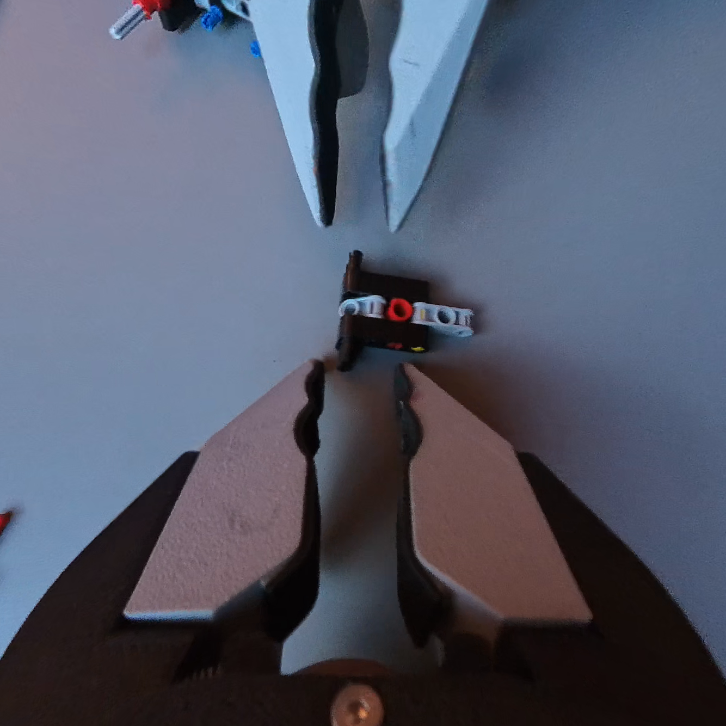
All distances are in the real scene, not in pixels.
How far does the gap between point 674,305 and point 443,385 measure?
9.1cm

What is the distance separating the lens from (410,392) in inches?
4.52

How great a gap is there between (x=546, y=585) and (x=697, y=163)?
0.195 metres

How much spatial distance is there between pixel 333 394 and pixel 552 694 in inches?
4.47

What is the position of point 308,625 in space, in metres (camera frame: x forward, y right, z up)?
(0.128, -0.017, -0.082)

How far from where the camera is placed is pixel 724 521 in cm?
13.9

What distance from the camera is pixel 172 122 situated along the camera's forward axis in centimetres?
19.1

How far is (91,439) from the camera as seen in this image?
147mm

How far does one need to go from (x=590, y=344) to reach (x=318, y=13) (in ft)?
0.441

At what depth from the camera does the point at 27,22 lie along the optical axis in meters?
0.208

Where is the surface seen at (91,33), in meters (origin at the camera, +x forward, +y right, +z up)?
(0.206, -0.118, 0.140)

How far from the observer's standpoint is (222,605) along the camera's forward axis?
0.061 m

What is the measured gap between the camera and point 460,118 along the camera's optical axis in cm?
19.2

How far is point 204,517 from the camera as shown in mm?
77

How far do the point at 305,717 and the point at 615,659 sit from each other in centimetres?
4.1

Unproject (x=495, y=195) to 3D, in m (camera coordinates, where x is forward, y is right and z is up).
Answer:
(0.180, 0.052, 0.064)

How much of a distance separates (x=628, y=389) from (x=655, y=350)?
1.9 cm

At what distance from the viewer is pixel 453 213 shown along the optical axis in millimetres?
177
